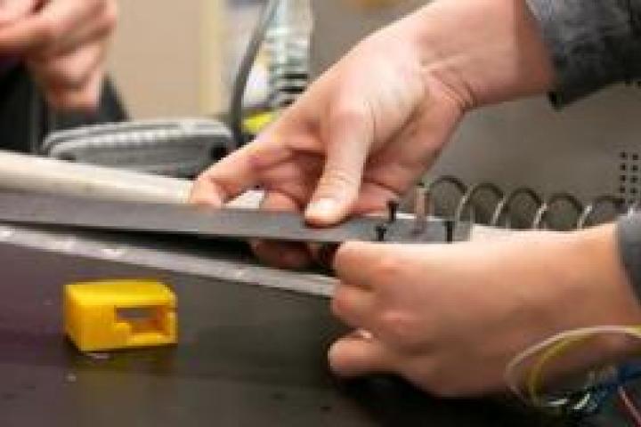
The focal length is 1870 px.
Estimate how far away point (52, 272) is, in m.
1.07
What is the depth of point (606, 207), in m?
1.16
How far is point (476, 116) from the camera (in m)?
1.22
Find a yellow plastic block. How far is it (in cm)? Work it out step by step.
Location: (119, 314)
Edges: (64, 314), (175, 315)
Size in the image = sqrt((175 - 64)**2 + (315 - 314)**2) = 111 px
True size ~ 5.7 cm
Depth = focal length * true size / size in the image = 1870 * 5.7 / 111 = 96.0 cm
